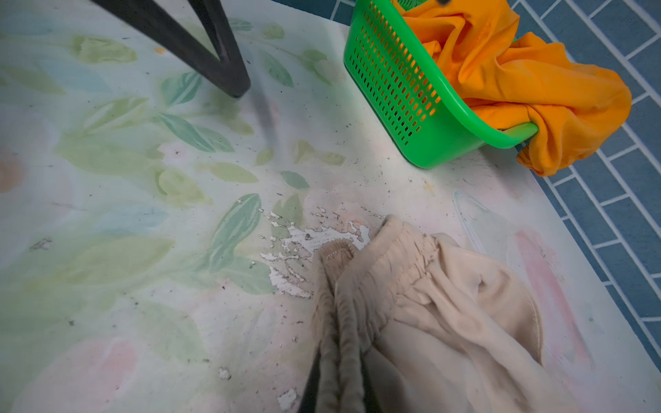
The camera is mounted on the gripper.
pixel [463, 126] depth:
229 mm.
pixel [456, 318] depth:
190 mm.
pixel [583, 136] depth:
254 mm.
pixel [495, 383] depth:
185 mm.
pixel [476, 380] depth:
183 mm.
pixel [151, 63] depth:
196 mm.
